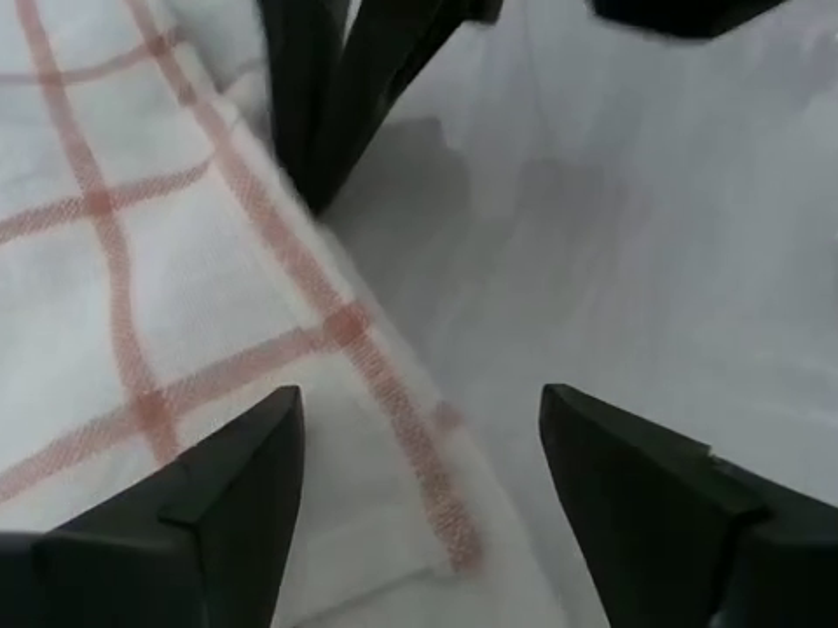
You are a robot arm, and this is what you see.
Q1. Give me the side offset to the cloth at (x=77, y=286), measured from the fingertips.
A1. left 9 centimeters

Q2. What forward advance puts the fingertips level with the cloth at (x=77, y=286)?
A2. roughly 4 centimeters

